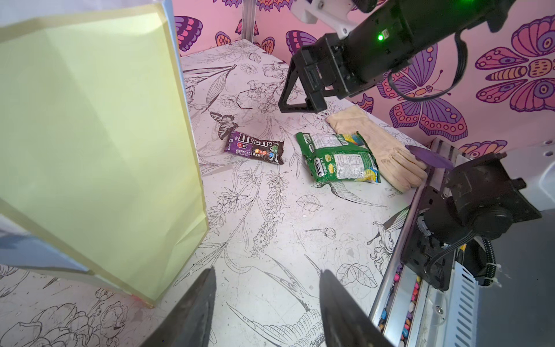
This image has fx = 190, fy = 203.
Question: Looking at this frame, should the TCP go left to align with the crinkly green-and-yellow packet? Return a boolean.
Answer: false

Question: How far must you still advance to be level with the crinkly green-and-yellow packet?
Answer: 0.306 metres

